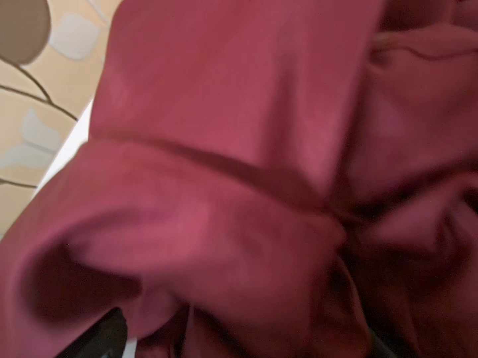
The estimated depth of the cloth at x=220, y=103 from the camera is 3.2 inches.
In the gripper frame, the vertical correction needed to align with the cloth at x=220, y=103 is 3.1 inches up.
